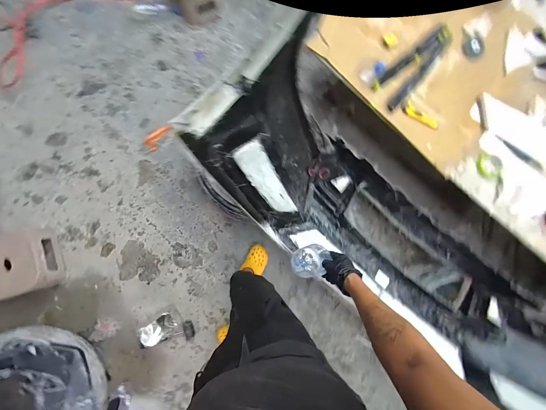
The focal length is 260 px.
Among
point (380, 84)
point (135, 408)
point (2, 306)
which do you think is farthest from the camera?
point (2, 306)

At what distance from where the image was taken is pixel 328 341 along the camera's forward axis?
1.351 metres

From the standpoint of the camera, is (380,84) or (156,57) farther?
(156,57)

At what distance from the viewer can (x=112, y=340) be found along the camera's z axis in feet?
3.990

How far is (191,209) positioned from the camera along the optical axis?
4.367 ft

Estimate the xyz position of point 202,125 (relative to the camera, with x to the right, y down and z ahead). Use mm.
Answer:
(-176, -200, 646)

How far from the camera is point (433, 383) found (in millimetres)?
274

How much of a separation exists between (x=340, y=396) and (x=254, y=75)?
26.49 inches

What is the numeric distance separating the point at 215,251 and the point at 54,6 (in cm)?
149.3

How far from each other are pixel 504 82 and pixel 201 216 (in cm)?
148.8

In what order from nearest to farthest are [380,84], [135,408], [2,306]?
[135,408]
[380,84]
[2,306]

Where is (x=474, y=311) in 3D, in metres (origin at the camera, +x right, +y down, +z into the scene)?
(0.897, 0.473, 1.149)

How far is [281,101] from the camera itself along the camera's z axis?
2.916 ft

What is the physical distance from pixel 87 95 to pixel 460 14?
172.3 cm

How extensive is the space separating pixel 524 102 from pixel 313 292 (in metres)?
1.228

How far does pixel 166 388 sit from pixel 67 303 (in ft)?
2.010

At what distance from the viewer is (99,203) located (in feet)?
4.177

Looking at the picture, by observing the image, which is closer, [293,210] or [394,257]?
[293,210]

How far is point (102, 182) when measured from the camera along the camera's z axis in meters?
1.288

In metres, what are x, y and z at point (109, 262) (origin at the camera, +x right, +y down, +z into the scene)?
(-0.794, 0.282, 1.254)

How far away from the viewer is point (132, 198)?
4.265 ft

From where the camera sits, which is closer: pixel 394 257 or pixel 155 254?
pixel 155 254

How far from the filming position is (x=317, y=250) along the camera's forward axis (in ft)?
2.446
